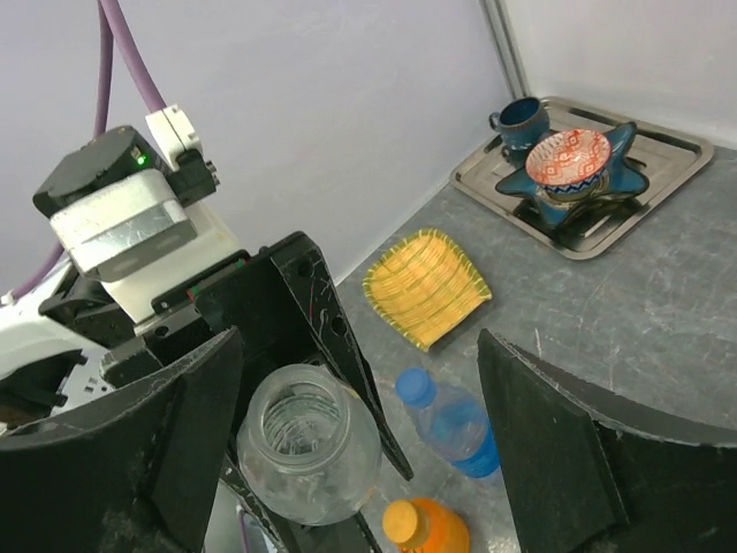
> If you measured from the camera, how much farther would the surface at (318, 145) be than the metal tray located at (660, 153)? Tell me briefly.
About 4.7 inches.
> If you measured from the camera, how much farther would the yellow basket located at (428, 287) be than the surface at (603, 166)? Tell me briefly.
About 4.0 inches.
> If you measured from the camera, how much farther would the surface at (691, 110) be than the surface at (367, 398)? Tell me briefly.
About 17.0 inches.
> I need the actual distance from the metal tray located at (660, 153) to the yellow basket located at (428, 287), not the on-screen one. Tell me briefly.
Looks like 15.6 inches.
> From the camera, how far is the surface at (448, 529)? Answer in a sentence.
The camera is 17.8 inches from the surface at (448, 529).
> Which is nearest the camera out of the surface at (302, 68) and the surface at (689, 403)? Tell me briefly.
The surface at (689, 403).
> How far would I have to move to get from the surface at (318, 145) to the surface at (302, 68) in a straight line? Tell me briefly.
~5.0 inches
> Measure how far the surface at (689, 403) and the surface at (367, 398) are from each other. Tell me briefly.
About 16.8 inches apart.
